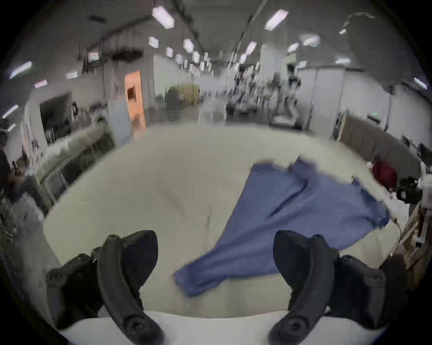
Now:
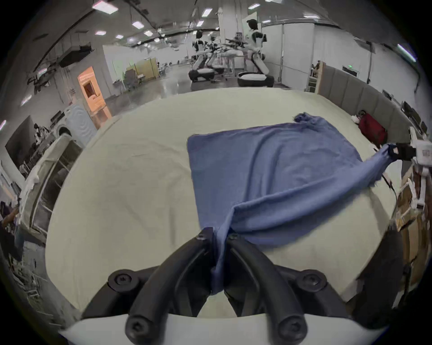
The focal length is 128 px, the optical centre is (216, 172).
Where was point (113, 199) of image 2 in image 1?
[156, 186]
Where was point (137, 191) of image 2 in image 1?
[181, 185]
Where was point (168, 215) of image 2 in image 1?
[204, 204]
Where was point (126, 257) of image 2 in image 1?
[158, 228]
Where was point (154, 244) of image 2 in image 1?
[188, 221]
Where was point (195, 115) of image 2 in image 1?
[232, 144]
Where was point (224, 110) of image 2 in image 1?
[256, 145]
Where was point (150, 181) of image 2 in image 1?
[193, 181]
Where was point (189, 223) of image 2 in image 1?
[220, 212]
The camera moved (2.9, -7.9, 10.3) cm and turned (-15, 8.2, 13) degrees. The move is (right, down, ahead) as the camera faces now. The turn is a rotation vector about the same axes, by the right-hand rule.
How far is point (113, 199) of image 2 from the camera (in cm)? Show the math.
In image 1: (156, 186)
Lens distortion: too large to triangulate
Depth ≈ 27.1 cm
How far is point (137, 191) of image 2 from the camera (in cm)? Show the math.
In image 1: (181, 185)
Lens distortion: too large to triangulate
Depth ≈ 28.4 cm
